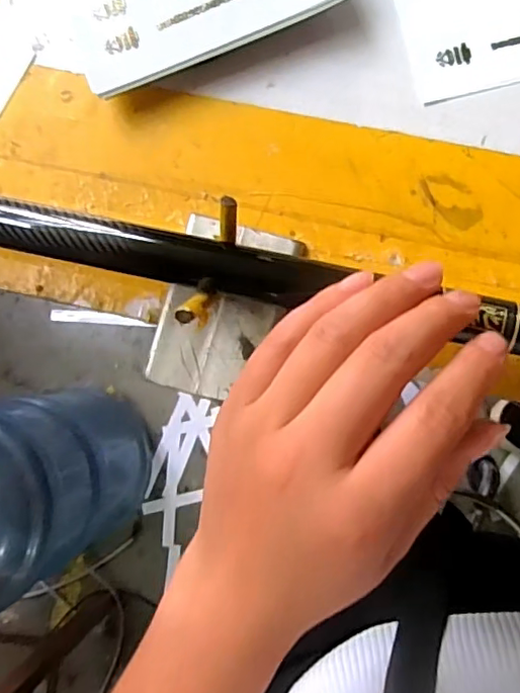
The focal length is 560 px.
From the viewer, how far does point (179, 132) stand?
0.277m

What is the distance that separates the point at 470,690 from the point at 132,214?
31.5 cm

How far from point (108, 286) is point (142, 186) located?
0.052m

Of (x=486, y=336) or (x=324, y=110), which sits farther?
(x=324, y=110)

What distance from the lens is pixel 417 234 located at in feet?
0.832

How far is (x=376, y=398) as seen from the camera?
0.561 ft

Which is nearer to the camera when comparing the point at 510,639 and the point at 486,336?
the point at 486,336

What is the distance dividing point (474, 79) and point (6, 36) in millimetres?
240

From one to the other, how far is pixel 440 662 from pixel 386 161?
29.3 centimetres

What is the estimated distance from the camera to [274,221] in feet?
0.875

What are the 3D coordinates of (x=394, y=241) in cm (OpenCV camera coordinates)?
(6.4, -5.0, 25.6)

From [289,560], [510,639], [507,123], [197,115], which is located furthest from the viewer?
[510,639]

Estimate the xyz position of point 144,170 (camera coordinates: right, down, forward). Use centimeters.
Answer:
(-5.5, -8.8, 28.0)

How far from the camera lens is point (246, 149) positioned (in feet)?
0.893

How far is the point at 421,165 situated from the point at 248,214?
0.283 ft

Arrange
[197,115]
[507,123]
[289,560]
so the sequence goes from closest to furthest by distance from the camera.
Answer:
1. [289,560]
2. [507,123]
3. [197,115]

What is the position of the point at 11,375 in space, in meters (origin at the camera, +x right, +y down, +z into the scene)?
(-0.436, 0.046, 1.088)

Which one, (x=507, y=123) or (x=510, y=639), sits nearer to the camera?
(x=507, y=123)

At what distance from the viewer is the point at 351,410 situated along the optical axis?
171mm

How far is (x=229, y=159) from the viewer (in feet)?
0.896

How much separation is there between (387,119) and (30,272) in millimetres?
189

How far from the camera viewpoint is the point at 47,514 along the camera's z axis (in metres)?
0.730

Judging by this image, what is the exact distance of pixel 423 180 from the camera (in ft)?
0.828
